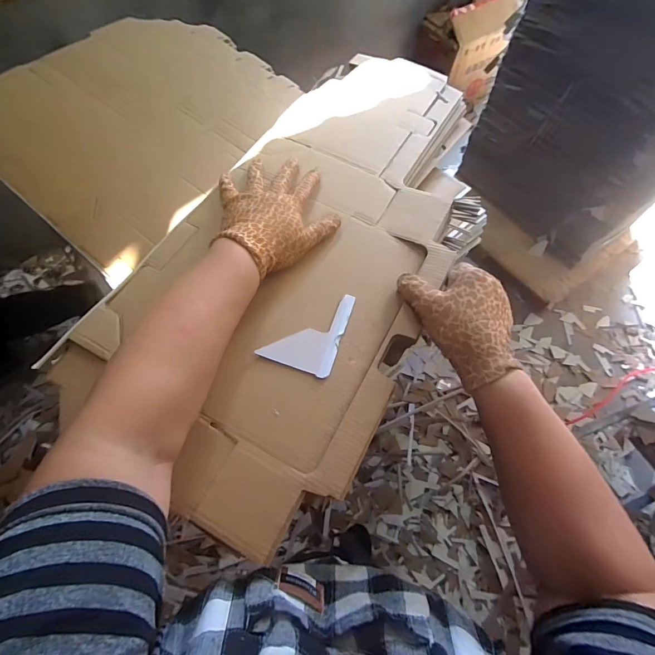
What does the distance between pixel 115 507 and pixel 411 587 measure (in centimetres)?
23.9

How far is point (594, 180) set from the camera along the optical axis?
1480 mm

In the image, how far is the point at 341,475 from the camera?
0.315 metres

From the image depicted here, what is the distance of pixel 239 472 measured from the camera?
31.5 cm

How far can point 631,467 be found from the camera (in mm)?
1481

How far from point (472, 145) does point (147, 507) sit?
2.089 metres

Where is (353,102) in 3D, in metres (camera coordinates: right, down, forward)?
(0.038, -0.332, 0.554)

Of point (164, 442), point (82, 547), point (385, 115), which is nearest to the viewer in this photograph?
point (82, 547)

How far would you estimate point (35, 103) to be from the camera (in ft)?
1.989

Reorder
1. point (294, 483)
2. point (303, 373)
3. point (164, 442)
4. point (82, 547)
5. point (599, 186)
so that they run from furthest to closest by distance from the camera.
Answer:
point (599, 186), point (303, 373), point (294, 483), point (164, 442), point (82, 547)

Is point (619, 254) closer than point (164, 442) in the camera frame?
No

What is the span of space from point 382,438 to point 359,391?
44.70 inches

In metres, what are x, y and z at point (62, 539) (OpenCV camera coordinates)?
(-0.138, 0.110, 0.196)

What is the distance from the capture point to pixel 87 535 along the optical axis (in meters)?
0.202

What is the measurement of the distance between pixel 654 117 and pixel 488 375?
1473mm

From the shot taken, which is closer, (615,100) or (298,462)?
(298,462)

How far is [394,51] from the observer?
2.388 metres

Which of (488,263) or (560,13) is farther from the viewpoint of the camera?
(488,263)

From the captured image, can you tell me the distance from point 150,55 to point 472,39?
2.217 metres

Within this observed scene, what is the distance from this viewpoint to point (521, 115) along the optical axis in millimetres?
1562

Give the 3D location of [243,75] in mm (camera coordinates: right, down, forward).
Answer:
(-151, -452, 674)

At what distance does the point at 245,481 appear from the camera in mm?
313

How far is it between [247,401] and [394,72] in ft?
1.875
